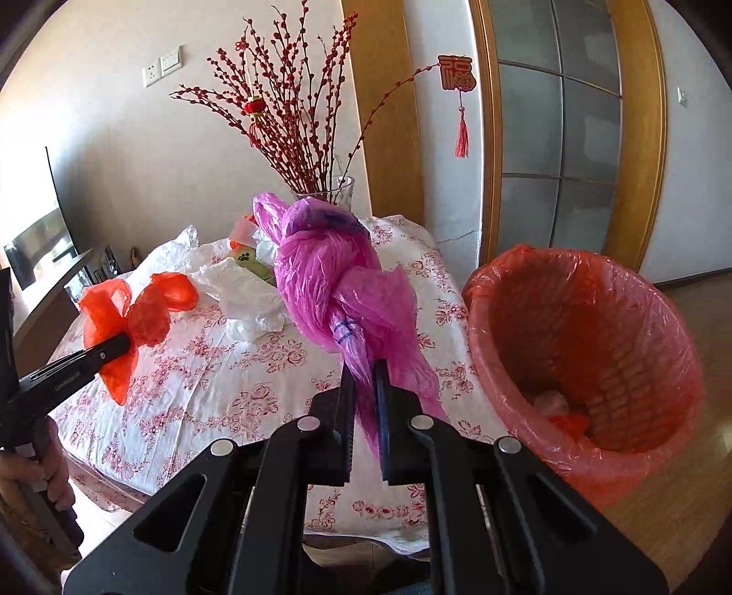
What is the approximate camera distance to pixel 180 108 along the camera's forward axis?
59.5cm

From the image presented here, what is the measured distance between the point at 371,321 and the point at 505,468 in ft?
0.26

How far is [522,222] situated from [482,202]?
530mm

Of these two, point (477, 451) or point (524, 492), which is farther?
point (477, 451)

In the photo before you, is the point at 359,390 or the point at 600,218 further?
the point at 600,218

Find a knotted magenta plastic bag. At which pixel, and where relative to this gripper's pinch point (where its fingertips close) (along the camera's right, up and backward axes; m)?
(320, 274), offset (-0.020, 0.046, 0.010)

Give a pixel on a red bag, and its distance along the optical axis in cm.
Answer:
(481, 292), 25.2 cm

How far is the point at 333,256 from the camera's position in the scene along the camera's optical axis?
123 millimetres

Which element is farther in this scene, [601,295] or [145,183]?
[145,183]

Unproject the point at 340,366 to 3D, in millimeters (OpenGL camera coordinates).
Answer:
(-20, -57, -227)

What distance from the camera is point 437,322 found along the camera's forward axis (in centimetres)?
25.5

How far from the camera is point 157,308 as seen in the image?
0.21 metres

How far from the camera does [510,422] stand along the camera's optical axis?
6.26 inches

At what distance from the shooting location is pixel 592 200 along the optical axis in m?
1.05

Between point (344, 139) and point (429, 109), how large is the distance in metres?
0.26

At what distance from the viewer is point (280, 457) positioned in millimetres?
63

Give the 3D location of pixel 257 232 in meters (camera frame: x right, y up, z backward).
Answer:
(-0.124, 0.076, -0.306)

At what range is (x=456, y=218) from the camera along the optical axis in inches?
33.90

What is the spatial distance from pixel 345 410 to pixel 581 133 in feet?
4.95
